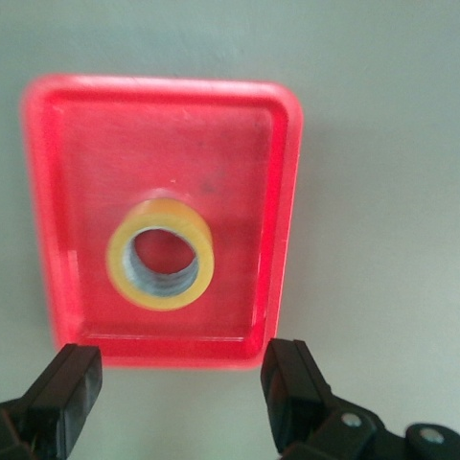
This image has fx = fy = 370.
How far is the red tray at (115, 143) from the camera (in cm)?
39.2
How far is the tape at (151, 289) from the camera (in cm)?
40.3
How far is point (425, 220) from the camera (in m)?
0.42
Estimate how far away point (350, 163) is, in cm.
39.8
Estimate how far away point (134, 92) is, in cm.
35.4
